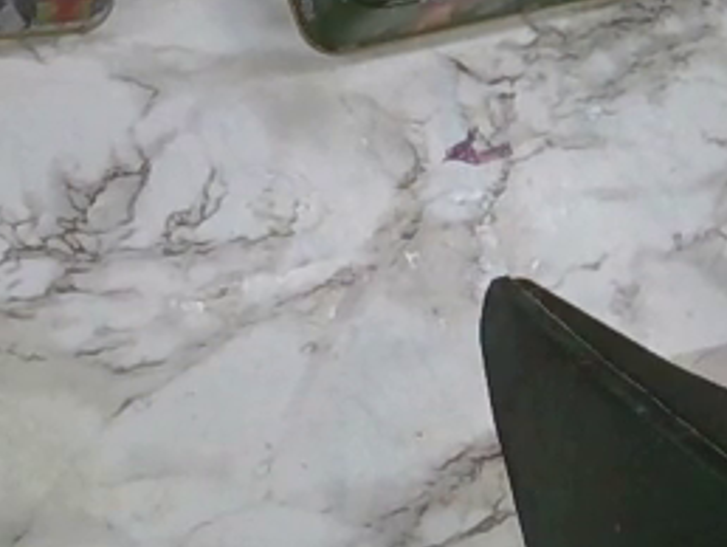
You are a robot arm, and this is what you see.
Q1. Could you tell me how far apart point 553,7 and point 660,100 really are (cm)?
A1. Roughly 5.7 centimetres in a straight line.

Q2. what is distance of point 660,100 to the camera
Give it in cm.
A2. That's 46.1 centimetres.

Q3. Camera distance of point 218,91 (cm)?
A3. Estimated at 39.4 centimetres.

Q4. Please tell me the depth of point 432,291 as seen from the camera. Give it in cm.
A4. Its depth is about 40.7 centimetres.

